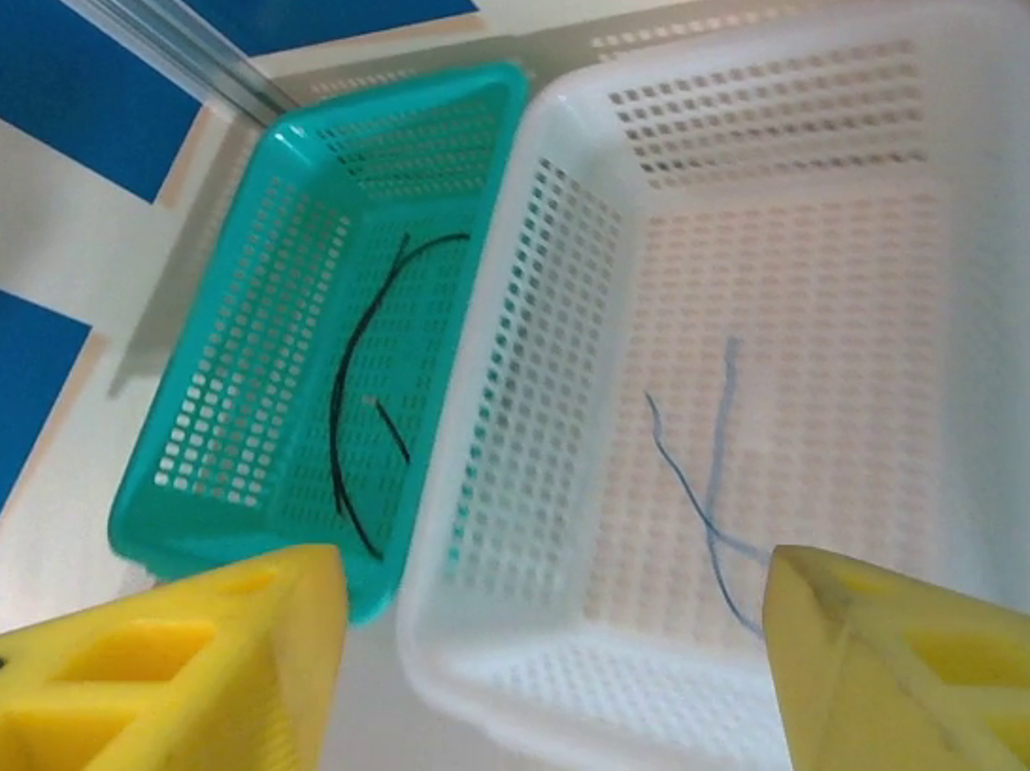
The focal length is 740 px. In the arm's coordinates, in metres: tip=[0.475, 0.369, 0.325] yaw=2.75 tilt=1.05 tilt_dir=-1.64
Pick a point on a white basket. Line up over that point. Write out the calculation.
White basket: at (531, 338)
Where the gripper would land: (881, 682)
Gap right in the picture: about -0.144 m
Gap up in the picture: about 0.176 m
Picture right, in the arm's axes = (cos(yaw), sin(yaw)) = (cos(2.75), sin(2.75)) = (-0.924, 0.382)
Picture up, in the arm's axes = (-sin(yaw), cos(yaw)) = (-0.382, -0.924)
Move = gap right * picture right + gap up * picture up = -0.144 * (-0.924, 0.382) + 0.176 * (-0.382, -0.924) = (0.066, -0.218) m
New position = tip + move = (0.475, 0.369) + (0.066, -0.218) = (0.541, 0.151) m
Length of the move = sqrt(0.066^2 + (-0.218)^2) = 0.228 m
Lined up before moving (within 0.02 m)? 0.228 >= 0.02, so no
